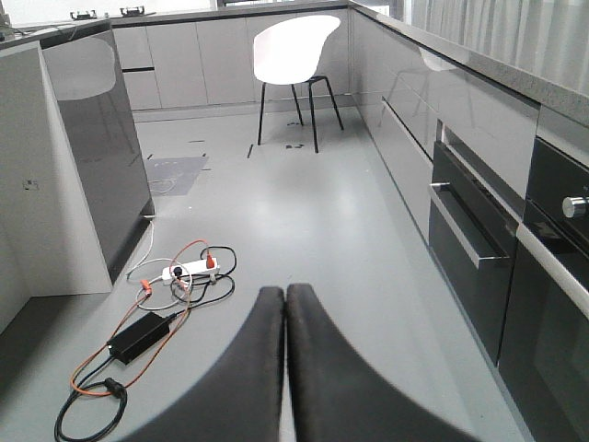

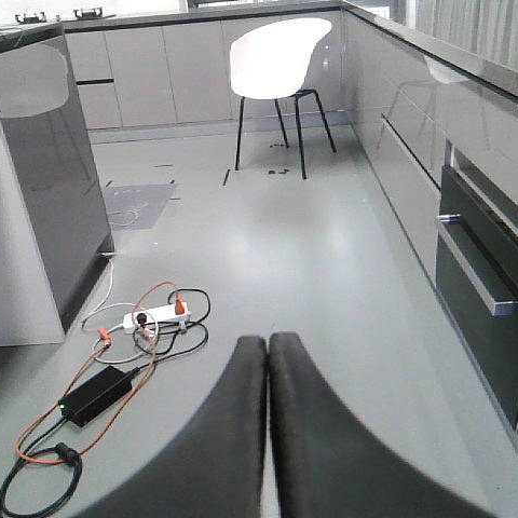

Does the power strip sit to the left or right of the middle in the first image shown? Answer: left
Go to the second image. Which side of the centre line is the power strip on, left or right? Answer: left
